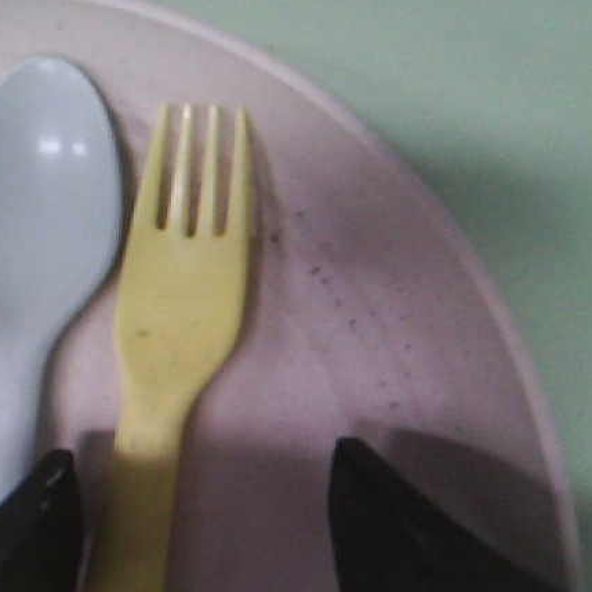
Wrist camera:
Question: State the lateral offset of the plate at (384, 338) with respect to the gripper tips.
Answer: 3.4 cm right.

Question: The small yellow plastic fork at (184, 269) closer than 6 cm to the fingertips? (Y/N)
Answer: Y.

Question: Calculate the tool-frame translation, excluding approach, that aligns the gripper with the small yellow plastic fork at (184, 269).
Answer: 0.6 cm left, 3.2 cm up.

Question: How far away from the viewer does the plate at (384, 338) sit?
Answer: 13.5 cm.

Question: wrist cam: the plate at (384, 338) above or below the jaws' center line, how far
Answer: 1.9 cm up.

